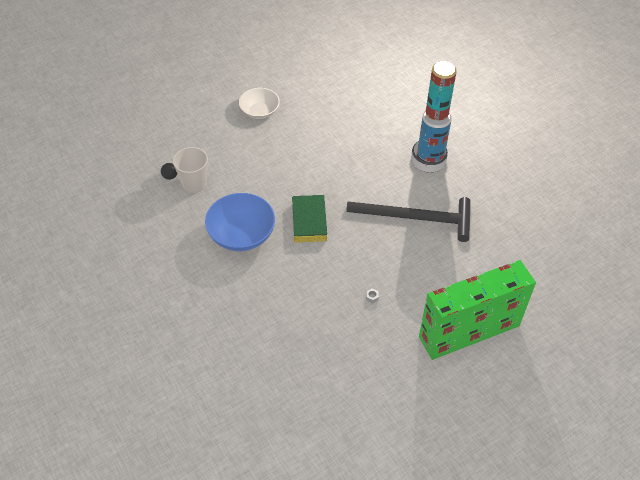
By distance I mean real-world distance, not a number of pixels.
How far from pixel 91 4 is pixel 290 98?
0.68 m

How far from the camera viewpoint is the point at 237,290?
1812 mm

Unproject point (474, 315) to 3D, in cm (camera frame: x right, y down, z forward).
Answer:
(29.8, 14.6, 163.4)

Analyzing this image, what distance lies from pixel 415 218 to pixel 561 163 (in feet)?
1.34

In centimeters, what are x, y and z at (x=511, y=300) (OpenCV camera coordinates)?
(37.4, 11.8, 165.0)

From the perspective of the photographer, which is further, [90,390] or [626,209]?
[626,209]

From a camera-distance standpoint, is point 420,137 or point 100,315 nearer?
point 100,315

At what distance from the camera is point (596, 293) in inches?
71.48

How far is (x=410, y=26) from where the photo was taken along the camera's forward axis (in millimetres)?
2343

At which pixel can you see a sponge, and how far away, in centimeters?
(309, 218), 189.5 centimeters

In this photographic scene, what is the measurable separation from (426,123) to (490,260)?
0.34m

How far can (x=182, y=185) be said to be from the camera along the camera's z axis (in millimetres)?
1973

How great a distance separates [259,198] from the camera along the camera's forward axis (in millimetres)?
1901

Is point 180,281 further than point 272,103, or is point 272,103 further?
point 272,103

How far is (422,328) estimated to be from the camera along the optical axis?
5.600 feet

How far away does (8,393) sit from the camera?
1662mm

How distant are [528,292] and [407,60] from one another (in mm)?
857

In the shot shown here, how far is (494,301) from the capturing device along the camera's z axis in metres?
1.62
